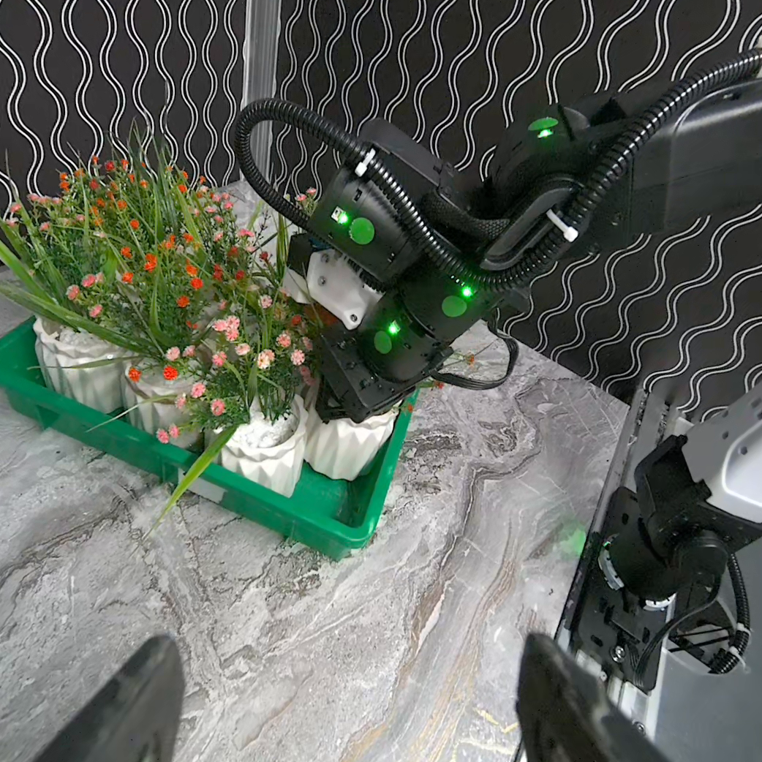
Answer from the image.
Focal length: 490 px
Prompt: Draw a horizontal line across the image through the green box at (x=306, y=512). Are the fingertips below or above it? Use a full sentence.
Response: In the image, the fingertips are below the green box at (x=306, y=512).

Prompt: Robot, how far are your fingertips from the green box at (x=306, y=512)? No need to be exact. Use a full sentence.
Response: From the fingertips, the distance to the green box at (x=306, y=512) comes to 304 mm.

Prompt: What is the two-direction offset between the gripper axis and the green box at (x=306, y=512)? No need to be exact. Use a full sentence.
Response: The in-plane displacement from the gripper axis to the green box at (x=306, y=512) amounts to 37 mm to the left and 172 mm down.

